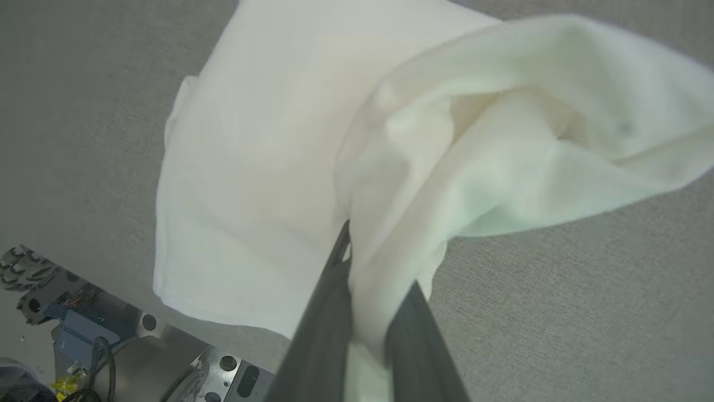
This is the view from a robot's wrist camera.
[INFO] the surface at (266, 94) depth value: 16.5 centimetres.
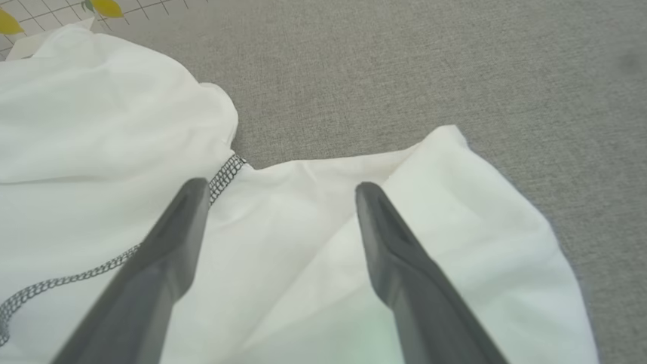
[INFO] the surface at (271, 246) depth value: 15.7 centimetres.
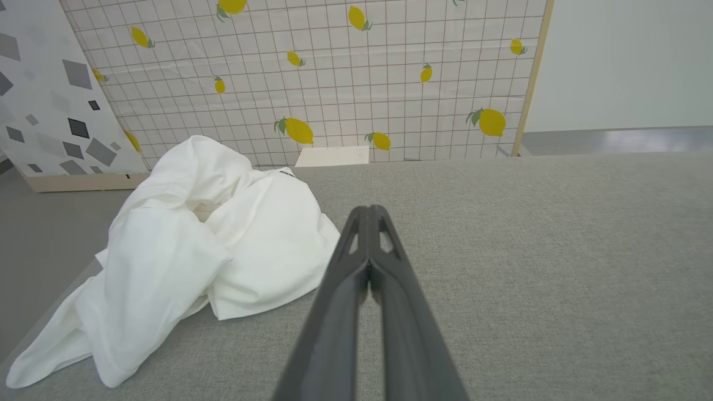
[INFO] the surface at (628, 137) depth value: 104.1 centimetres.
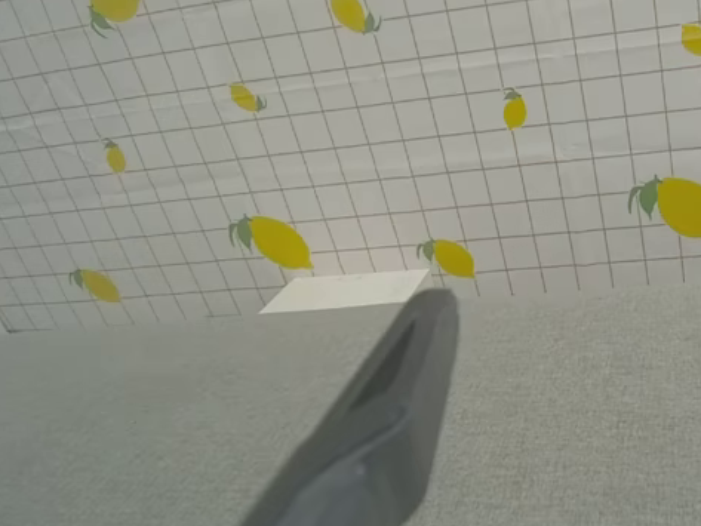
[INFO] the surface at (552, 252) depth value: 92.5 centimetres.
